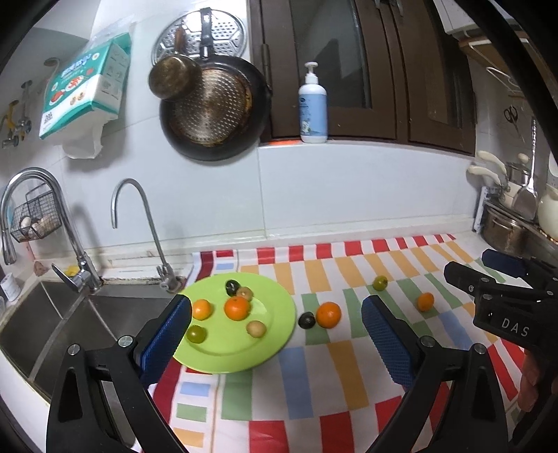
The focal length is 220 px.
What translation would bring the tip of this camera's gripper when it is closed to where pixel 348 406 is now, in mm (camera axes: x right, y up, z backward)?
(84, -164, -52)

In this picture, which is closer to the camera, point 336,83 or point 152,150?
point 152,150

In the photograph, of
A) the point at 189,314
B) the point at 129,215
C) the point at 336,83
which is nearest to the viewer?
the point at 189,314

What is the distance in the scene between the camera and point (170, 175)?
0.420m

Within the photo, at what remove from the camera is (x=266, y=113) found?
0.366m

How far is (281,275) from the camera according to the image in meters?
0.434

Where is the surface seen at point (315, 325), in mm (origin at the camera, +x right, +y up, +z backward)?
(60, -138, -308)

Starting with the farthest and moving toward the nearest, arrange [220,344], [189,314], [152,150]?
[152,150] > [220,344] > [189,314]

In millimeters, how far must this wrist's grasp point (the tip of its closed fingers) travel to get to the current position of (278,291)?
243

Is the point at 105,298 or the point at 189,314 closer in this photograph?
the point at 189,314

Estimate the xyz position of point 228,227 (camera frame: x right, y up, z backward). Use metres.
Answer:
(-0.110, 0.022, -0.487)

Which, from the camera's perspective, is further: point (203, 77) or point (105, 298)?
point (105, 298)

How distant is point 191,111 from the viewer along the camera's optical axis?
327 mm

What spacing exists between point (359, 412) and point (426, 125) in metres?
0.687

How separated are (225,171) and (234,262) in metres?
0.205

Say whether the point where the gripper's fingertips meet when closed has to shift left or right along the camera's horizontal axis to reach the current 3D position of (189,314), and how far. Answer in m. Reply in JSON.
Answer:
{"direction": "left", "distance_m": 0.045}

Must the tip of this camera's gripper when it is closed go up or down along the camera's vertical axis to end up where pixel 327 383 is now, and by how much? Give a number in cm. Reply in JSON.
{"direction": "down", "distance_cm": 14.9}

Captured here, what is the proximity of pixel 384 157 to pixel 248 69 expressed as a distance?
0.352m

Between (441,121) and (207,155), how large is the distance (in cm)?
68.0

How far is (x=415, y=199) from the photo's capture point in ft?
1.585

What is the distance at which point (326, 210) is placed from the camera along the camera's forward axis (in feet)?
1.588

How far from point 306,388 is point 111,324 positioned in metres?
0.408

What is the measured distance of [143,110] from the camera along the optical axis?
34.4cm

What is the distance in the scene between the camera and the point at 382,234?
501 millimetres

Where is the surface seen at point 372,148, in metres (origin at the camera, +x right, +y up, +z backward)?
(0.218, 0.199, -0.421)

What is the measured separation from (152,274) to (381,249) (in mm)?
570

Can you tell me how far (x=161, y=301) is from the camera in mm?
401
